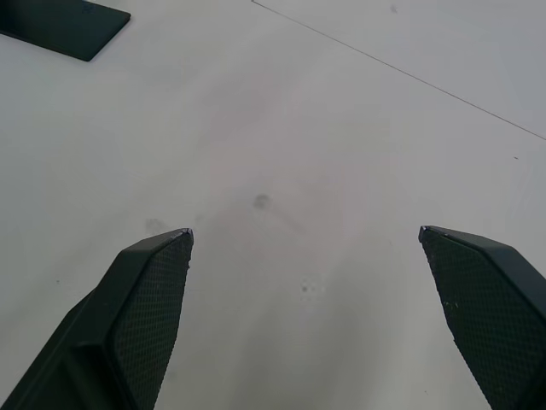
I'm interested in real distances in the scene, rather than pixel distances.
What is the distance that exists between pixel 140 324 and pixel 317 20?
28.1 cm

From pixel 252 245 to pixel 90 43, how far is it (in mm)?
187

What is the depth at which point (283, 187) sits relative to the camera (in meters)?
0.19

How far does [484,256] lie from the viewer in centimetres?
7.2

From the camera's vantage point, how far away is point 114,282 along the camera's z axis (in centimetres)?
6.6

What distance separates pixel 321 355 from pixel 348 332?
0.048ft

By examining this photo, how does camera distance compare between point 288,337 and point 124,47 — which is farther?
point 124,47

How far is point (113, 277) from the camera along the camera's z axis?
0.07 meters

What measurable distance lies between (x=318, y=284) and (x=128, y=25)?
0.24 m

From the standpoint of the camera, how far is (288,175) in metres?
0.19

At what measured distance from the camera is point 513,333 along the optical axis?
0.210 ft

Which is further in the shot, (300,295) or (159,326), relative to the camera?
(300,295)

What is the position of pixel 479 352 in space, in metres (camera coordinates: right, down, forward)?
(0.045, 0.032, 0.074)

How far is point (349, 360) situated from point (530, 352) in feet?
0.26

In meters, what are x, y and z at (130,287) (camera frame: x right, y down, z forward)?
(-0.027, 0.015, 0.064)

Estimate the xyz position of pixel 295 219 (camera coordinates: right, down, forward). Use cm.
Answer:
(1.1, 0.7, 17.7)

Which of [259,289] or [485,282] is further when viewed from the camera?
[259,289]

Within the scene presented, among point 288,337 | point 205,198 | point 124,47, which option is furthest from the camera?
point 124,47

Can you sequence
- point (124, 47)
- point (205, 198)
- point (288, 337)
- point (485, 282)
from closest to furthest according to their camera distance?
point (485, 282) < point (288, 337) < point (205, 198) < point (124, 47)

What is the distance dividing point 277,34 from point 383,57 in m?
0.08

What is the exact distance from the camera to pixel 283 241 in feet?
0.56

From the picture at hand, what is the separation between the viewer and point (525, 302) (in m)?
0.06

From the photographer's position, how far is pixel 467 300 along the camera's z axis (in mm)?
78
